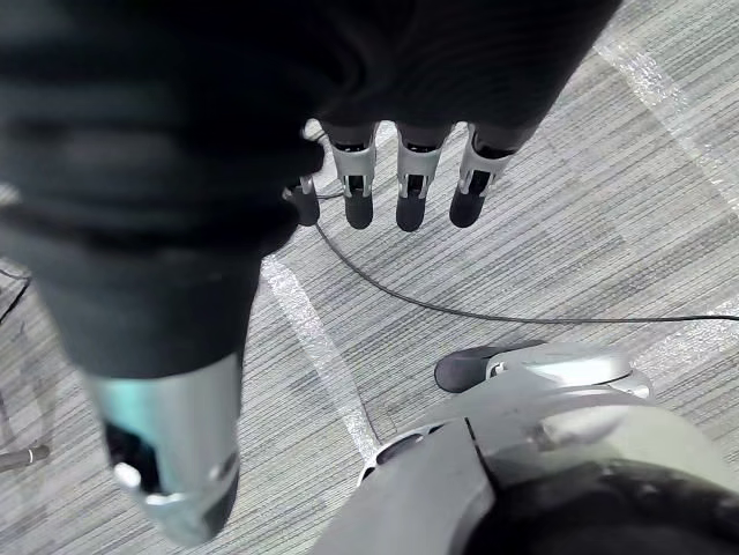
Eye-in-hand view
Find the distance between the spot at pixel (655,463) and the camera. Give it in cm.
14.2 centimetres from the camera.
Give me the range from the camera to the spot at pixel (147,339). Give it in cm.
Approximately 5.8 centimetres.
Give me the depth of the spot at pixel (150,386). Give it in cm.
Roughly 6.2 centimetres.
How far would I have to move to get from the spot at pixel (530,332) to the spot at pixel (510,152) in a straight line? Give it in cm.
It's about 49.0 centimetres.
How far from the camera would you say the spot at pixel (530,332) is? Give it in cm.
55.6 centimetres or so.
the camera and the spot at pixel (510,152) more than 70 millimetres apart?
Yes
